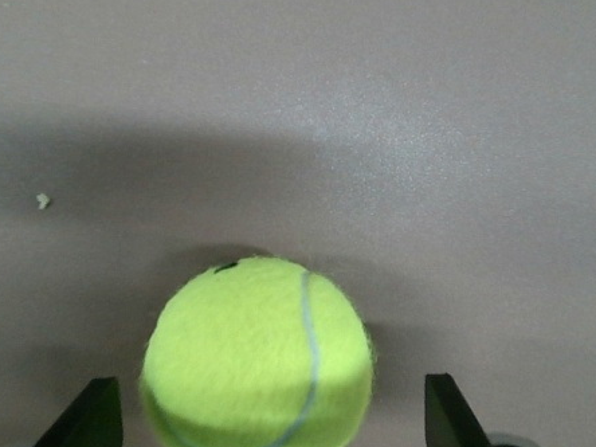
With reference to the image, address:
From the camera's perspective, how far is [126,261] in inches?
7.23

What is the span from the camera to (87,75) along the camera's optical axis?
6.90 inches

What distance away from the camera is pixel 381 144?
186 millimetres

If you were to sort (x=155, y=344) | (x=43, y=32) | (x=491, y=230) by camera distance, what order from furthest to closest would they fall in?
1. (x=491, y=230)
2. (x=43, y=32)
3. (x=155, y=344)

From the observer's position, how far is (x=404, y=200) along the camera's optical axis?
189 mm

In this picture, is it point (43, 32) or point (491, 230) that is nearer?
point (43, 32)

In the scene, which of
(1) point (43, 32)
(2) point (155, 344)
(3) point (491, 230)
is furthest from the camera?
(3) point (491, 230)

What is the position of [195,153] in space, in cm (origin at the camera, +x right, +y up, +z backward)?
(-3.6, 2.4, -18.1)

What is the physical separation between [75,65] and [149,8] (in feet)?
0.103

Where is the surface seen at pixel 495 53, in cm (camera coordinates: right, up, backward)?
(7.2, 6.2, -18.5)

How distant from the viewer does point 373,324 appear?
0.194 metres

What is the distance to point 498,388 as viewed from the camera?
20.0 centimetres

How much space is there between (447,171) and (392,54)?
47mm

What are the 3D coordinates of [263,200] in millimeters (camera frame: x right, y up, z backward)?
(-12, 8, -185)

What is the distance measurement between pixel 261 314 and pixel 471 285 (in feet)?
0.307

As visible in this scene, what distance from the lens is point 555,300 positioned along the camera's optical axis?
0.649 feet

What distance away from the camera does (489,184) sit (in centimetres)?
19.1

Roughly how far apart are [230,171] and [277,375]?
0.078 meters

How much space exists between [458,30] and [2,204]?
0.562 ft

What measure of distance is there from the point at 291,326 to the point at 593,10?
0.161 m

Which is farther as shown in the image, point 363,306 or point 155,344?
point 363,306

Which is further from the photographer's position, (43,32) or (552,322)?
(552,322)

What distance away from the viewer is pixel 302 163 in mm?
184
